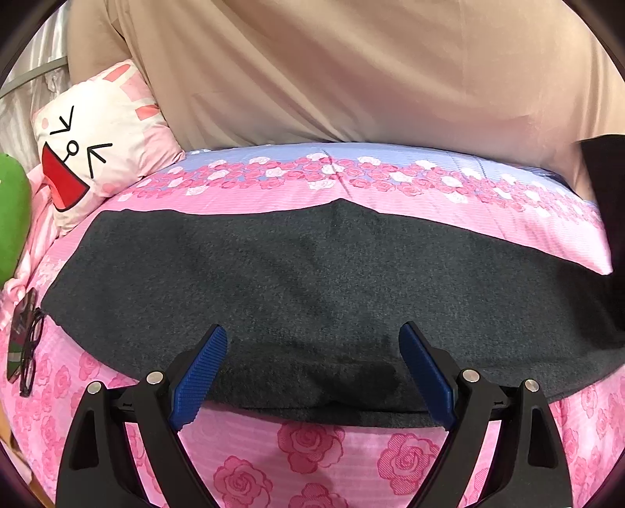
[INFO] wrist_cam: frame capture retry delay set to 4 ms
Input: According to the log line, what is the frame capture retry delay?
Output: 4 ms
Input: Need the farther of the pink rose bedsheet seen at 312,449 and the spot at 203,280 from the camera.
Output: The spot at 203,280, I'd say.
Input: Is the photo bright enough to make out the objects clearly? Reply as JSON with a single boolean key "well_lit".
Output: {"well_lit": true}
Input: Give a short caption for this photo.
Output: Dark cloth spread on a bed
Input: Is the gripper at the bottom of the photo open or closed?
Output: Open
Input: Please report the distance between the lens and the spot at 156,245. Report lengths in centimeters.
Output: Around 19.6 cm.
